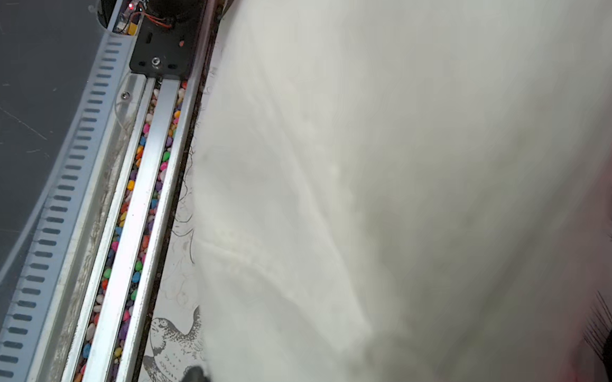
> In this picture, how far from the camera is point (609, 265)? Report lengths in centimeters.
35.8 cm
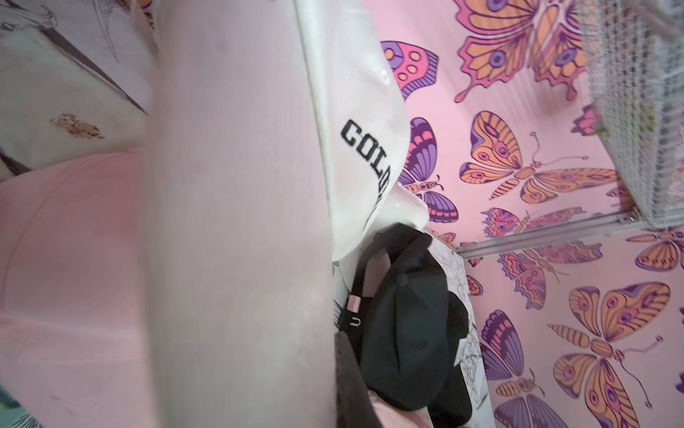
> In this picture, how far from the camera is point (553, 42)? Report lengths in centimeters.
28.8 cm
